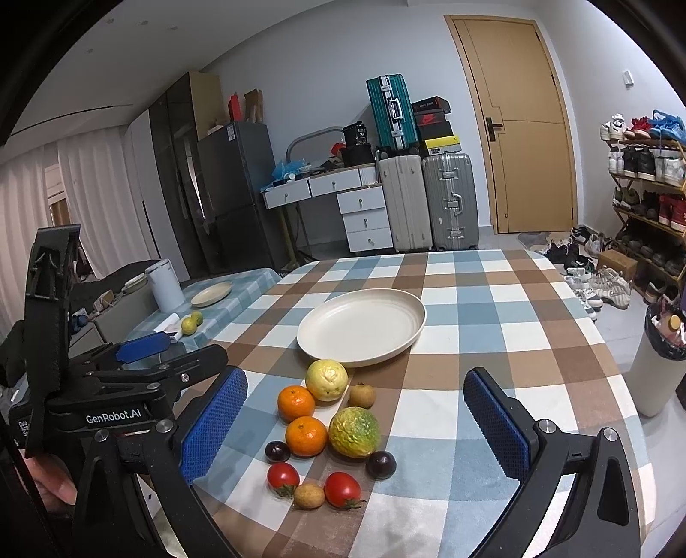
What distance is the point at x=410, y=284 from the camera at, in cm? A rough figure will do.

Around 54 cm.

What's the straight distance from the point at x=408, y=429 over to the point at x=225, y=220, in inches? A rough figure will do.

Around 100 in.

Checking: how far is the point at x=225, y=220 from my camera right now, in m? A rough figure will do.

Around 2.24 m.

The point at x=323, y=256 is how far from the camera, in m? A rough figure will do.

Around 2.46 m.

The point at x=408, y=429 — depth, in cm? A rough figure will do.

Around 24 cm.

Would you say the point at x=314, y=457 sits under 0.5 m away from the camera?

Yep.

